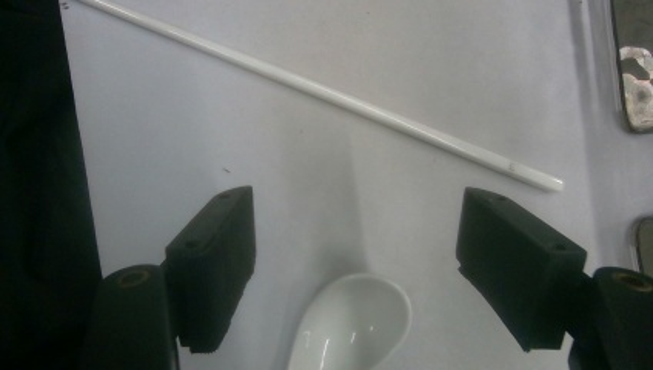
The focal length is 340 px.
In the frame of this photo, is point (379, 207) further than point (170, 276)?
Yes

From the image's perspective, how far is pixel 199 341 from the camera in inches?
2.74

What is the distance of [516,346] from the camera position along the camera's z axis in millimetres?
173

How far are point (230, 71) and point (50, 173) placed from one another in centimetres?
10.9

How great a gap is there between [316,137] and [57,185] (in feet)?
0.442

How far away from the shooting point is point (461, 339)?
168 mm

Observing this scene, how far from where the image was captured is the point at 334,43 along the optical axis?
0.155 meters

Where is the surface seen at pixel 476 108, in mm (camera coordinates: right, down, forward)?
(76, -38, 168)

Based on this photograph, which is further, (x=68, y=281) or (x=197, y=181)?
(x=68, y=281)

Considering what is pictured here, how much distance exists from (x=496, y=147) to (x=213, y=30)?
147mm

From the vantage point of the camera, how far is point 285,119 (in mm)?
151

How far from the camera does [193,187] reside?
0.144 meters

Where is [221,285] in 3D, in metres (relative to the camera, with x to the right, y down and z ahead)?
(-0.023, 0.022, 0.072)

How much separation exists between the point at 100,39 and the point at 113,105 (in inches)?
1.09

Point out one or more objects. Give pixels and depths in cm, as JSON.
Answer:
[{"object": "white spoon", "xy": [354, 327], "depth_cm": 15.4}]

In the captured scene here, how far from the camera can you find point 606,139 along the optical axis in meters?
0.181

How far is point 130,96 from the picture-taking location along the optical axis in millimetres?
140

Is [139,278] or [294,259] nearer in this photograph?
[139,278]
